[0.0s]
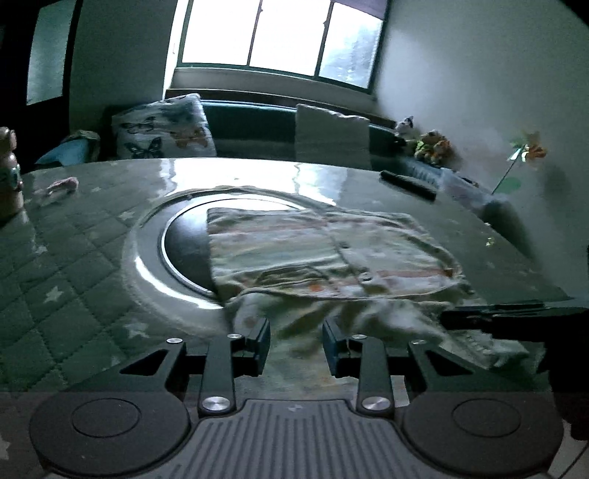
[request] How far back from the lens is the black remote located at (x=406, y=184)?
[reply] 67.1 cm
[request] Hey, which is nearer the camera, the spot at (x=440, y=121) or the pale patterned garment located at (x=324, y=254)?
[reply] the pale patterned garment located at (x=324, y=254)
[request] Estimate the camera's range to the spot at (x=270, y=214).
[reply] 39.0 cm
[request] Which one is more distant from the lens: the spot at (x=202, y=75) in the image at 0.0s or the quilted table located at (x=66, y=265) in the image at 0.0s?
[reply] the spot at (x=202, y=75) in the image at 0.0s
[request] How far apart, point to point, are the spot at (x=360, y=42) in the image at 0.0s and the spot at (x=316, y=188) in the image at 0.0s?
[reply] 288.9 cm
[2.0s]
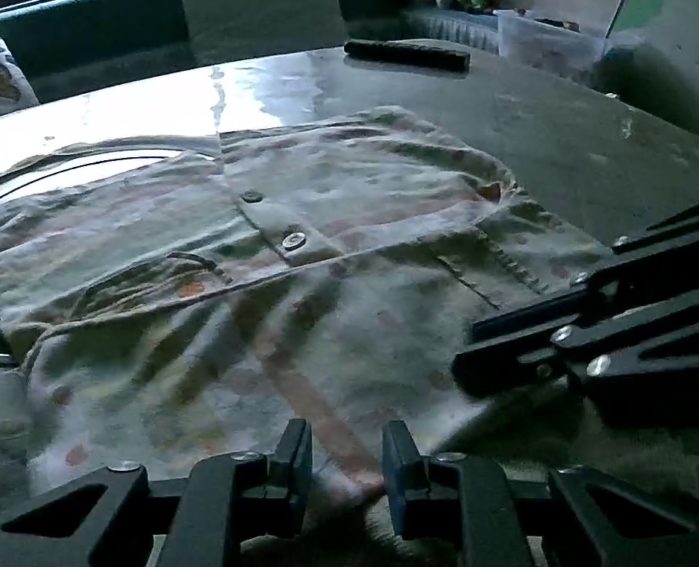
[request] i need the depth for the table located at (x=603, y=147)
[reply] 46.0 cm
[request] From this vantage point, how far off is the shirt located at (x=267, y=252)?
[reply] 28.8 cm
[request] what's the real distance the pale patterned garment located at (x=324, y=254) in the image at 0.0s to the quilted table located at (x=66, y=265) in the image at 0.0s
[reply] 30.5 cm
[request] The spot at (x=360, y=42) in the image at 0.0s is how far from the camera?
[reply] 225.8 cm
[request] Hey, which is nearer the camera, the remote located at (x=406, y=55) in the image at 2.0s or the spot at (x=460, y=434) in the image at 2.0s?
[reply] the spot at (x=460, y=434) in the image at 2.0s
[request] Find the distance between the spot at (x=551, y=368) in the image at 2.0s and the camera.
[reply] 16.6 cm
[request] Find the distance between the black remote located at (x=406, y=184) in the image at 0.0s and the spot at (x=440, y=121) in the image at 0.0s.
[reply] 172.5 cm
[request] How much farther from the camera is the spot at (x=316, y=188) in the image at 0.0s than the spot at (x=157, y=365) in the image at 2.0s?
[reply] 32.1 cm
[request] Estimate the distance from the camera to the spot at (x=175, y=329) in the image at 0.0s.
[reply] 19.8 cm
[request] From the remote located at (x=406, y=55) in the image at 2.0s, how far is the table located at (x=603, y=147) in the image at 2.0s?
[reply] 31.8 cm
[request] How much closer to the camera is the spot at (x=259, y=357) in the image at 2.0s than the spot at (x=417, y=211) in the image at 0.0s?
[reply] 32.8 cm
